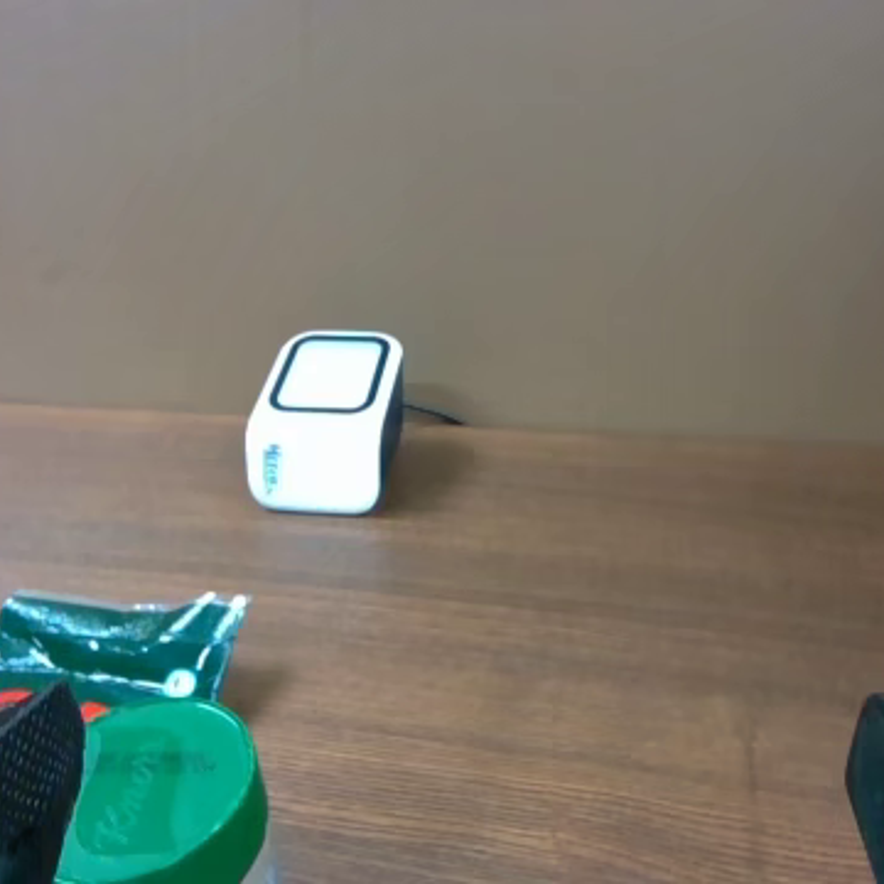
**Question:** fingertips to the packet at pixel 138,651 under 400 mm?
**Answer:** Yes

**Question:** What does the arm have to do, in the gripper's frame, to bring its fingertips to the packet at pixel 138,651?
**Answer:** Left 152 mm; down 169 mm; forward 218 mm

